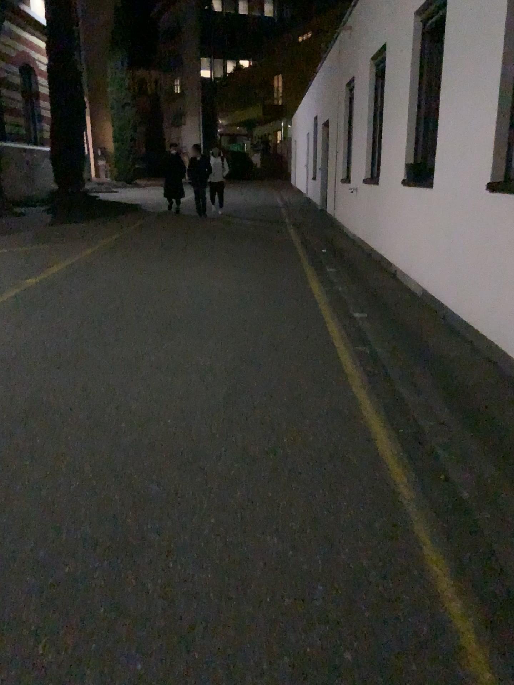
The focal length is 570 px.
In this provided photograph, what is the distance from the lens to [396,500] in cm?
246

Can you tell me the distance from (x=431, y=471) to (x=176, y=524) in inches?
47.9

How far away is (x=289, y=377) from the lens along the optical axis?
12.6ft

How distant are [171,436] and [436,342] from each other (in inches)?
89.7

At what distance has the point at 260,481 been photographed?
8.55ft

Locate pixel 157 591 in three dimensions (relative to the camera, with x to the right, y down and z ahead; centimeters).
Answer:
(-33, 87, 193)

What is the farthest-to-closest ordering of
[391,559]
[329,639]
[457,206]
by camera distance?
[457,206] > [391,559] > [329,639]

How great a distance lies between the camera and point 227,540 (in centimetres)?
220

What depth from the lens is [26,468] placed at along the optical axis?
8.83 feet

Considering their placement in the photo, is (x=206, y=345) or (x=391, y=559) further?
(x=206, y=345)

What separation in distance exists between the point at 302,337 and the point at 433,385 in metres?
1.30

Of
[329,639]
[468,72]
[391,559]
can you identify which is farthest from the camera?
[468,72]

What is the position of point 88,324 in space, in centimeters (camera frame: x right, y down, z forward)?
(-145, -10, 493)

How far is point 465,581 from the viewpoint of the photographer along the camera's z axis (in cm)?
201

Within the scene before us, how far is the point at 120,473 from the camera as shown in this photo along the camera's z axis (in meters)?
2.64

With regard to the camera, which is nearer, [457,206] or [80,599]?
[80,599]

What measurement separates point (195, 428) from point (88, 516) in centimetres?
90

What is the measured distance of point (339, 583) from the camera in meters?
1.99

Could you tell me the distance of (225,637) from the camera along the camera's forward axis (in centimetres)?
175

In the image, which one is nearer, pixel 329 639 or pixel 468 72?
pixel 329 639

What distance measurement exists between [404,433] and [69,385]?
6.84ft

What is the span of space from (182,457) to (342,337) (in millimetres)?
2177

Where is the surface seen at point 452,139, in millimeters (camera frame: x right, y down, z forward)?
(1493, -1488, 4332)
